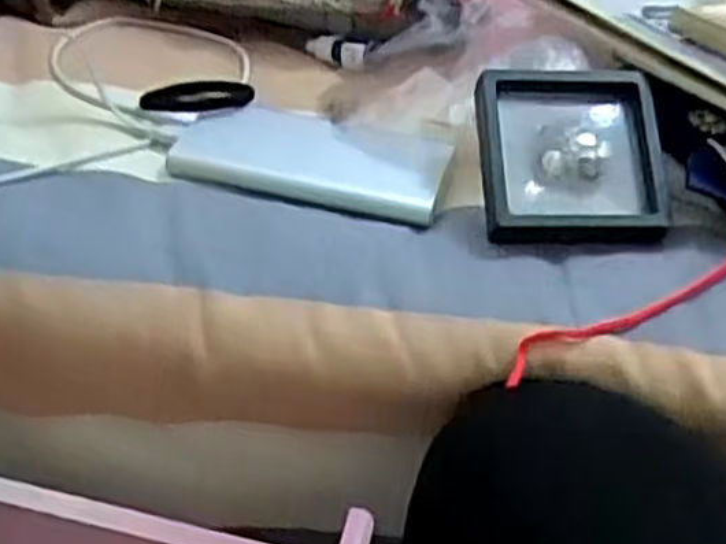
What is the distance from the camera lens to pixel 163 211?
0.49 metres

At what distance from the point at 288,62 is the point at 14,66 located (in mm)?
169

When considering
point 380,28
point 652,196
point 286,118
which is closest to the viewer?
point 652,196

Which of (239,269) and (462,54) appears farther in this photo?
(462,54)

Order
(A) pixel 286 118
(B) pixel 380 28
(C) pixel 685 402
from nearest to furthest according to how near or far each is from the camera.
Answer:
(C) pixel 685 402 → (A) pixel 286 118 → (B) pixel 380 28

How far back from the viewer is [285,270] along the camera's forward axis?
465 millimetres

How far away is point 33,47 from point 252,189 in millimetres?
193

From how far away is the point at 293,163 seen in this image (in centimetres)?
51.4

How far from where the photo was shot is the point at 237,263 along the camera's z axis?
0.47m

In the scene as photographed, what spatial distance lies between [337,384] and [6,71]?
1.008ft

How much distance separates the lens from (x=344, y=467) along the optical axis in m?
0.50

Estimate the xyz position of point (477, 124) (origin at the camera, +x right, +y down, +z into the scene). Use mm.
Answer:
(59, -77, 500)

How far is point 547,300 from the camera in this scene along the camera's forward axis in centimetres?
45.8

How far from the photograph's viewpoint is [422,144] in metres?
0.53

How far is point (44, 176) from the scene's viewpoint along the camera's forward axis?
505 mm

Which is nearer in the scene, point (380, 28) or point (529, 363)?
point (529, 363)

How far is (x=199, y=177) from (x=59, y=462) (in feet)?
0.55

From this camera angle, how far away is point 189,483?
51.4cm

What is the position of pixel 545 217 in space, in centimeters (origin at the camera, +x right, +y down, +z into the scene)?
(8.8, -2.6, 46.3)

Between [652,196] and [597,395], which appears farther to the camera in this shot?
[652,196]

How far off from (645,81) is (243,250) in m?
0.22

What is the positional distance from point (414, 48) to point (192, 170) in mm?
164

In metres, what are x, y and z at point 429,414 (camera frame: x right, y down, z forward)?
(0.031, 0.067, 0.453)
